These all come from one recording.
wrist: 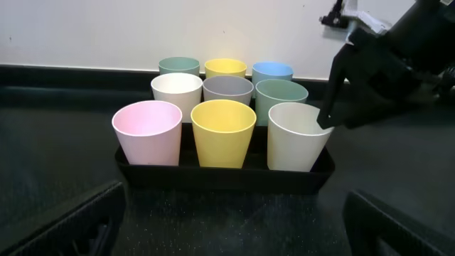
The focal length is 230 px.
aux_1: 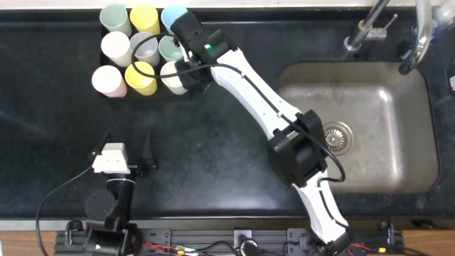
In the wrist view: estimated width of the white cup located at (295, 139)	0.07 meters.
